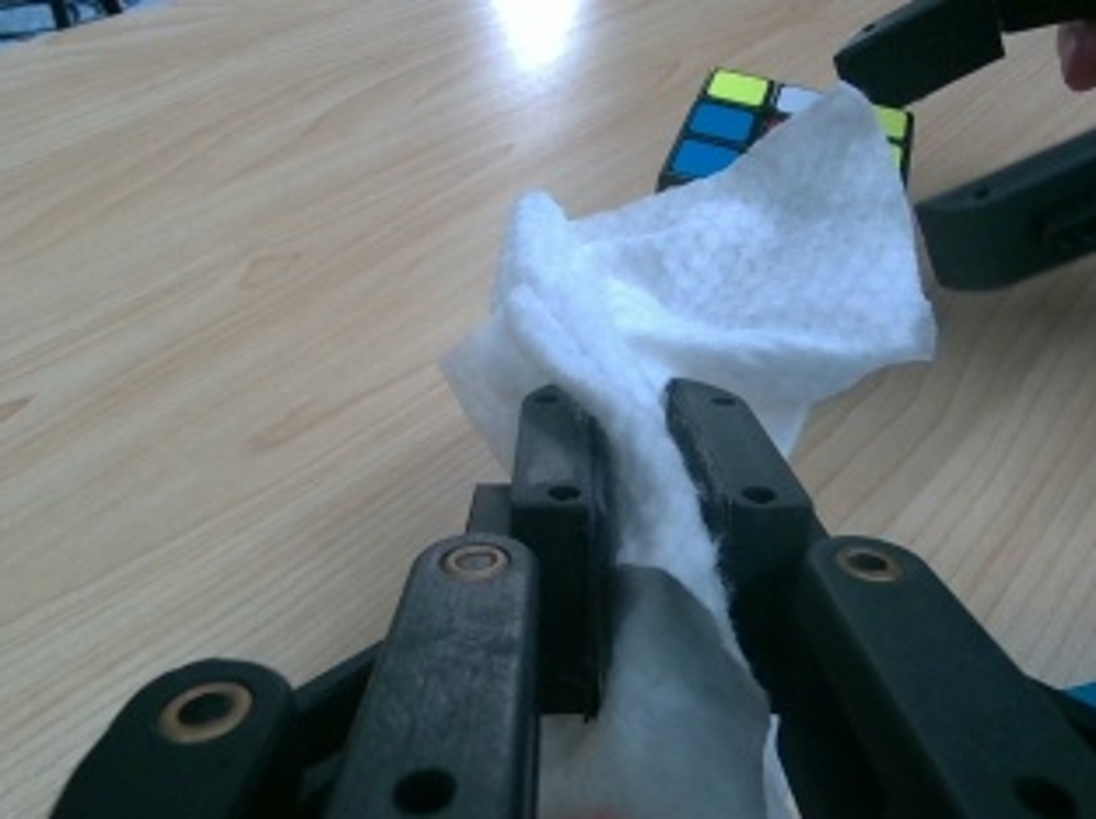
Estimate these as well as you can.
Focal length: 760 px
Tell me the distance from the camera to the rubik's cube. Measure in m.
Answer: Roughly 0.19 m from the viewpoint.
